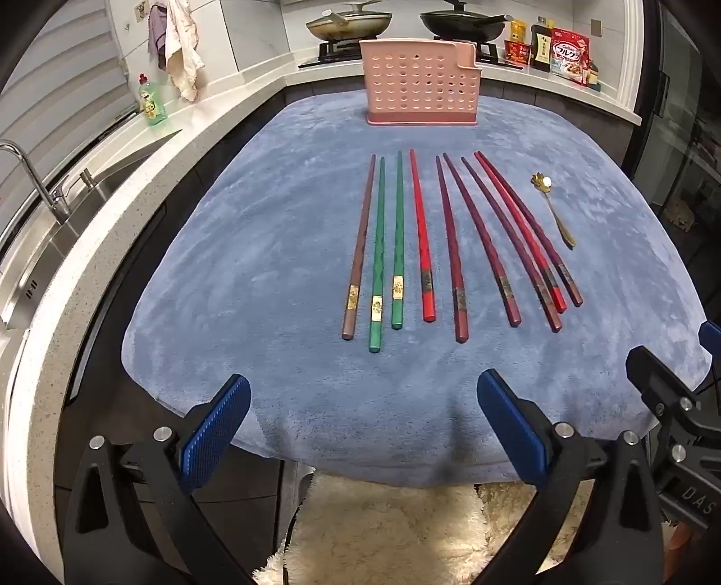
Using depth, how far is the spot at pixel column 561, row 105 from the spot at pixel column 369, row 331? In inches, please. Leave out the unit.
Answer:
39.7
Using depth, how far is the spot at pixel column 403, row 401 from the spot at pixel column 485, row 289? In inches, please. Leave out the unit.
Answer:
4.0
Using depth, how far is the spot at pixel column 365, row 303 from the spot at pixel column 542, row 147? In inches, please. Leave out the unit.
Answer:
15.5
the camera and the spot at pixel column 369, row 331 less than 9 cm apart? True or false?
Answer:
False
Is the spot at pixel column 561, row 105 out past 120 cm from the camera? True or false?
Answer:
False
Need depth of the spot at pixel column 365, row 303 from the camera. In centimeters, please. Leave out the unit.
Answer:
19.5
